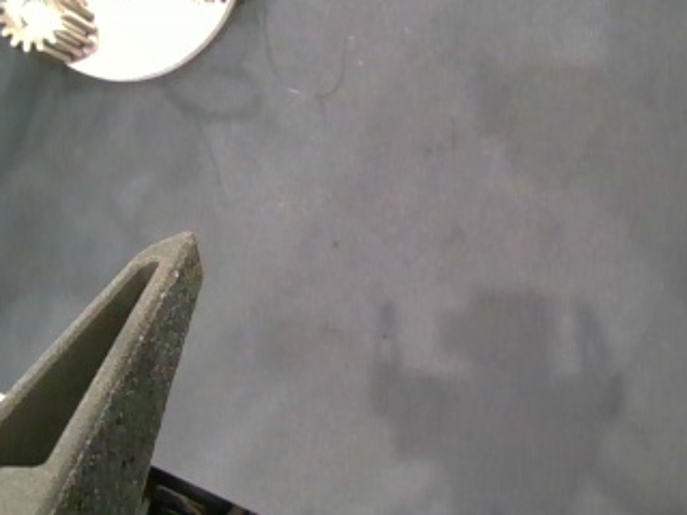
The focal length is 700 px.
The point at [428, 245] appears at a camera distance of 37.6 cm.
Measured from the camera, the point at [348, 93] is 38.7 cm away.
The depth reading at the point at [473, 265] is 37.1 cm.
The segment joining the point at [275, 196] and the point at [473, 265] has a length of 11.6 cm.
